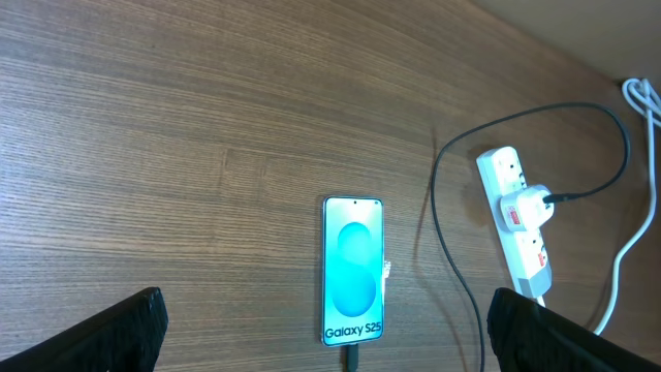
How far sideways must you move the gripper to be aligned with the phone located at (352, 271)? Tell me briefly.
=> Roughly 0.9 in right for the phone located at (352, 271).
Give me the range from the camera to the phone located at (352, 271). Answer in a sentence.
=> That's 13.5 in.
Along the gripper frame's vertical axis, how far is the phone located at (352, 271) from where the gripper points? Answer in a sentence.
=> The TCP, moving up or down in the end effector's frame to center on the phone located at (352, 271), needs to go 6.1 in down.
